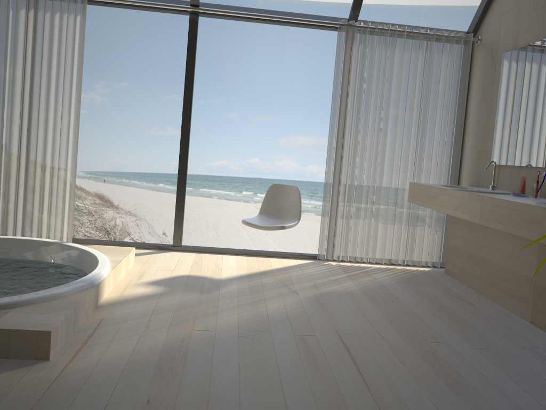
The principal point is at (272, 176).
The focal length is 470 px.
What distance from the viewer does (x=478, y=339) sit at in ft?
8.53

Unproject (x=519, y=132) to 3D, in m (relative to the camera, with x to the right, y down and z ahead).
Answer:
(1.78, -0.32, 3.40)

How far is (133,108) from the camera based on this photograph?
1363cm

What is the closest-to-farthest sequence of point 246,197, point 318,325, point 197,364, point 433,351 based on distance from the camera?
1. point 197,364
2. point 433,351
3. point 318,325
4. point 246,197

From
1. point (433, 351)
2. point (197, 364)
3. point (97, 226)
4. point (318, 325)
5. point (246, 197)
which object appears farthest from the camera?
point (246, 197)

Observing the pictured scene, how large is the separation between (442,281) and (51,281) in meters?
2.90

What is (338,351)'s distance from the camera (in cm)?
228

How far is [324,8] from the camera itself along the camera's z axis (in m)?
14.1

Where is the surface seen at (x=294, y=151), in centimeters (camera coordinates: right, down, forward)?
(64, -77, 1438)

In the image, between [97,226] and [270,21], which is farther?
[97,226]

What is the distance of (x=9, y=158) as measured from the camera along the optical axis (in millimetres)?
3850

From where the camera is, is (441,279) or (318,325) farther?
(441,279)

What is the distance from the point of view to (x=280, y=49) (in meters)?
14.2

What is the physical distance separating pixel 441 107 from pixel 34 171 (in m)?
3.52

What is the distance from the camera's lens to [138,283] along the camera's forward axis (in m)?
3.09

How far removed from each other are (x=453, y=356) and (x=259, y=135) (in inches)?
484

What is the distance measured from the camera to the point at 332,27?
162 inches

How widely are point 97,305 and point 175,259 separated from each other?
1.22 meters

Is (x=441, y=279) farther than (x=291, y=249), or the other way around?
(x=291, y=249)

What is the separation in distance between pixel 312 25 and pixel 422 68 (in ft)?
3.36

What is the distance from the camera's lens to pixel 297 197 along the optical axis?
3813 millimetres

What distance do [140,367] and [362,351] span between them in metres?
1.04

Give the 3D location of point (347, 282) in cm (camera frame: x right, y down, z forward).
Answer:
(56, 80, 357)
